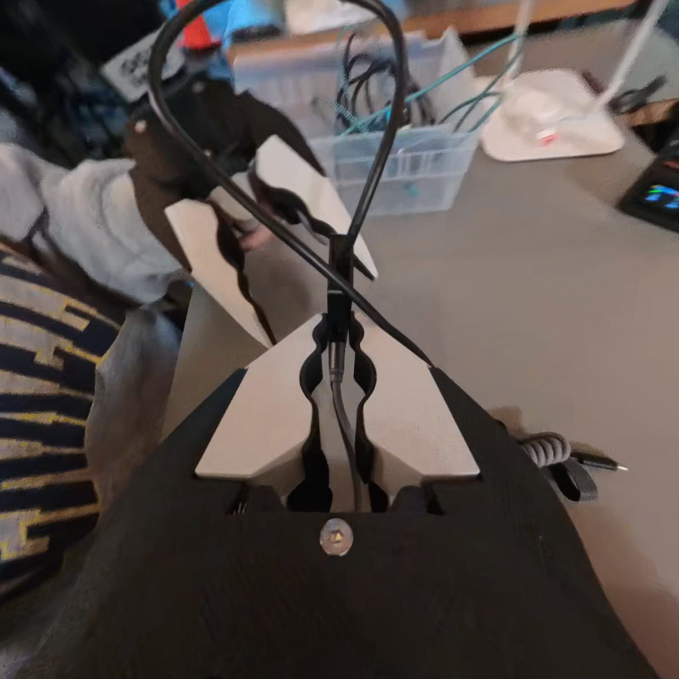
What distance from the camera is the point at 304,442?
7.1cm

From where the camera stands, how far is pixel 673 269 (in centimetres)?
28.0

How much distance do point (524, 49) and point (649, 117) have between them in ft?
0.833

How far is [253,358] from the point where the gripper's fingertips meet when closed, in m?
0.160

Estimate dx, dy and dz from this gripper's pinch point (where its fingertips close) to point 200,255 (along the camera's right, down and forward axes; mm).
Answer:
(-78, -34, 7)

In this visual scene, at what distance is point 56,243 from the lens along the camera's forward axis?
0.886ft

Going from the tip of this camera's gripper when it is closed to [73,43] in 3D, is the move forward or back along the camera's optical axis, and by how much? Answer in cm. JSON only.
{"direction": "back", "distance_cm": 3.8}

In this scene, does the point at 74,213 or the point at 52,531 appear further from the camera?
the point at 74,213

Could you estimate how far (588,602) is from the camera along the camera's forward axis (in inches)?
1.80

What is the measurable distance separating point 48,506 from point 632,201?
0.590 meters

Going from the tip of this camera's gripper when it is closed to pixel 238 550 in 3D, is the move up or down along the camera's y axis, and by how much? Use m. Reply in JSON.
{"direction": "down", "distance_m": 0.049}

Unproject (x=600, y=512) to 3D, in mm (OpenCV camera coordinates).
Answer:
(183, 121, 200)

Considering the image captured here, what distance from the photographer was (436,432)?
0.242ft

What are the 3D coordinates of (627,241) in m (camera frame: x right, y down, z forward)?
(0.305, -0.103, 0.301)

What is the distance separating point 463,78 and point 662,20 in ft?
8.167

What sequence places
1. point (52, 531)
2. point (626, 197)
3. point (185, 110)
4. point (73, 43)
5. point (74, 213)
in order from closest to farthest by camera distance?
point (73, 43) → point (185, 110) → point (52, 531) → point (74, 213) → point (626, 197)

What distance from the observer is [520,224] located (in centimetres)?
32.9

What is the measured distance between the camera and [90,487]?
22.8 cm

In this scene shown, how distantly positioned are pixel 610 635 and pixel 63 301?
14.00 inches

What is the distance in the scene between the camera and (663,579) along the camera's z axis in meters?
0.181

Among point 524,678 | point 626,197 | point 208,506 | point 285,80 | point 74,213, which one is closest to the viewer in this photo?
point 524,678

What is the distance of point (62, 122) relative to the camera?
1976 mm

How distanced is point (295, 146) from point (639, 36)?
449 mm

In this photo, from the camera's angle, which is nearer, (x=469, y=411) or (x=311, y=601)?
(x=311, y=601)

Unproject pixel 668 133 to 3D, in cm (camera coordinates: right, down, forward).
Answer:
(47.1, -29.4, 40.7)

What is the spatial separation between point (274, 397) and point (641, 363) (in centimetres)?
31.9

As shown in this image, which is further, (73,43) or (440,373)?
(73,43)
